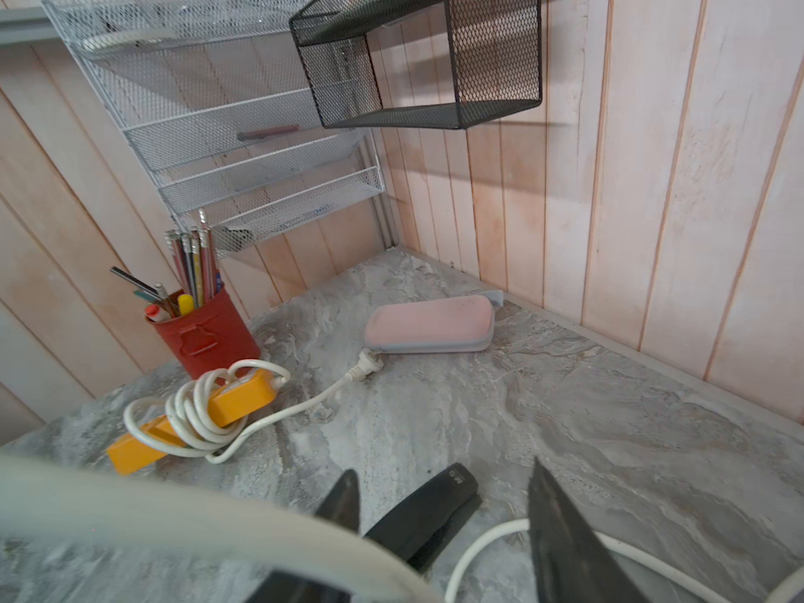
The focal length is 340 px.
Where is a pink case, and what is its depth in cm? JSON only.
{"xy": [451, 324], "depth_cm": 43.7}
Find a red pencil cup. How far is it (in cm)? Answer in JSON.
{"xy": [207, 339], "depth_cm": 44.6}
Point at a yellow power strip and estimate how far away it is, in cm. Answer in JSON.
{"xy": [248, 394], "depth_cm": 37.8}
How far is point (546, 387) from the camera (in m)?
0.375
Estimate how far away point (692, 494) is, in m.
0.266
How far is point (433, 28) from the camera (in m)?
0.468
